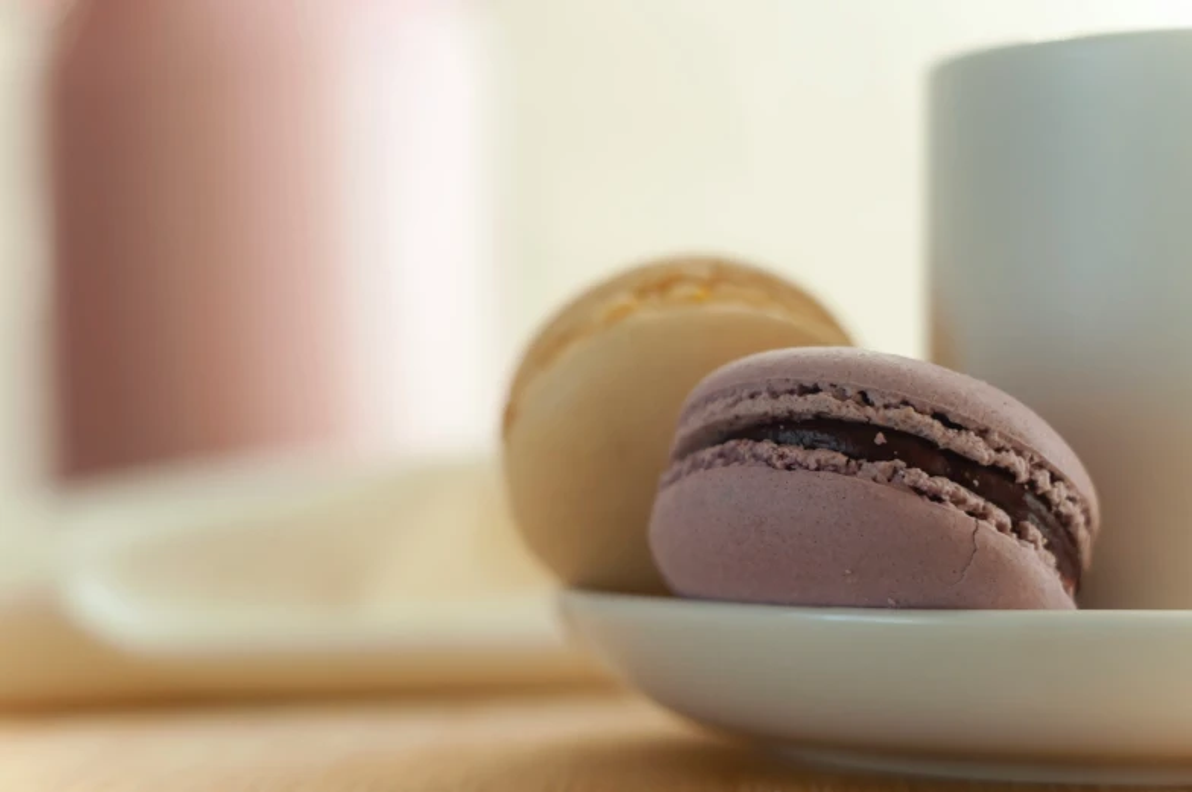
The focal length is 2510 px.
1. How far away does the beige macaron at pixel (631, 403) sit from the point where this was shot in m?
0.305 metres
2. Distance, the beige macaron at pixel (631, 403) to the chocolate filling at pixel (929, 464) in m?
0.056 metres
3. What would a ruler say the chocolate filling at pixel (929, 464) is, lengthwise in m?
0.038 metres
